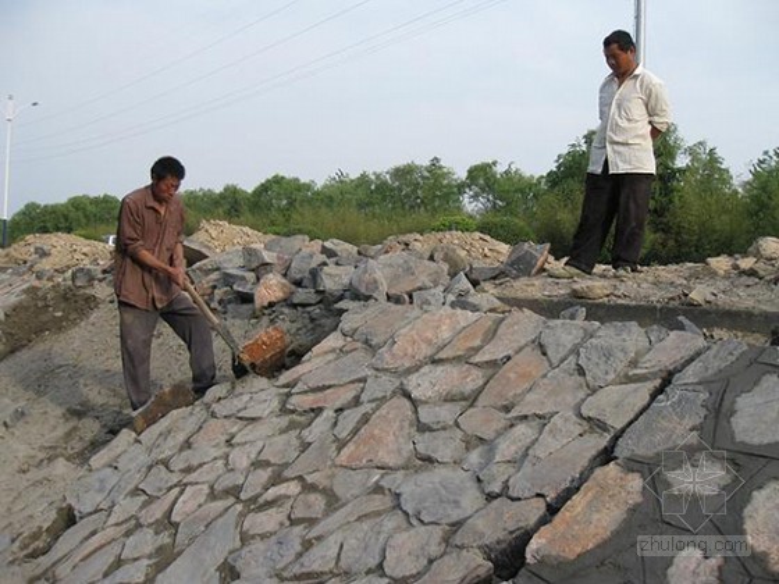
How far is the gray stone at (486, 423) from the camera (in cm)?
375.8
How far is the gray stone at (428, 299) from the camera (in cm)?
537.3
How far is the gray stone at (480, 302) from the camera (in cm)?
502.1
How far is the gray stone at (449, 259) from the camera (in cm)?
660.9
